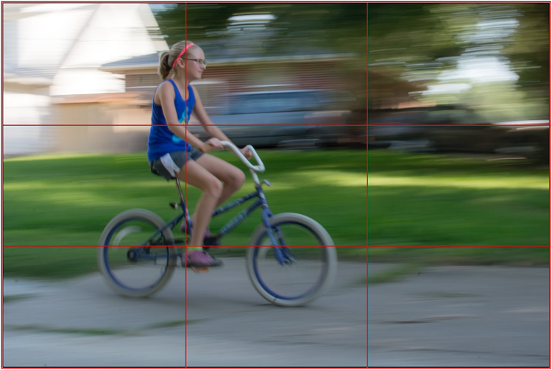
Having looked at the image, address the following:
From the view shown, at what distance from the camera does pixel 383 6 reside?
28.8ft

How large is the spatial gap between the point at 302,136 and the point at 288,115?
50.0 inches

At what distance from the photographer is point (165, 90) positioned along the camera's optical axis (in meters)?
4.40

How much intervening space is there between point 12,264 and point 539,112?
8363 millimetres

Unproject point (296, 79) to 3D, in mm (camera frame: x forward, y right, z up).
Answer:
(11320, 356, 1785)

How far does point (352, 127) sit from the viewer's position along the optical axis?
12688mm

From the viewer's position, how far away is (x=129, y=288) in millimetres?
4820

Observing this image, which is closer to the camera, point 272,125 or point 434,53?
point 434,53

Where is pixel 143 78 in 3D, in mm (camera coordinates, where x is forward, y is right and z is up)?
(12094, -2407, 1934)

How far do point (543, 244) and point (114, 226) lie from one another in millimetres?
3891

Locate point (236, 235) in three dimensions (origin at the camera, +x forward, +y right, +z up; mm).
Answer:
(6707, -396, -510)

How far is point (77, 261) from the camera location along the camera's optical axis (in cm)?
574

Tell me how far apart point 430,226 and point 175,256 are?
10.8ft

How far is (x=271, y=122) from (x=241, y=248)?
6.05m

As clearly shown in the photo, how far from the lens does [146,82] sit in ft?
39.4

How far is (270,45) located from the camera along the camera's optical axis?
365 inches

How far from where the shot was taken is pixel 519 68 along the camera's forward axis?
1010cm

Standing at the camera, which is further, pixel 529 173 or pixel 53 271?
pixel 529 173

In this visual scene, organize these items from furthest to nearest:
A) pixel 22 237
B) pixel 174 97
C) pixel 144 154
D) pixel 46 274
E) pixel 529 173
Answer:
pixel 144 154, pixel 529 173, pixel 22 237, pixel 46 274, pixel 174 97

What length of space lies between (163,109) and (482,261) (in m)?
2.95

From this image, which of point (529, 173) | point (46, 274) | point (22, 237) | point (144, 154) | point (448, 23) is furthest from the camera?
point (144, 154)

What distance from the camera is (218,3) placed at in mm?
9164

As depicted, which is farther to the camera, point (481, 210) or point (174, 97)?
point (481, 210)
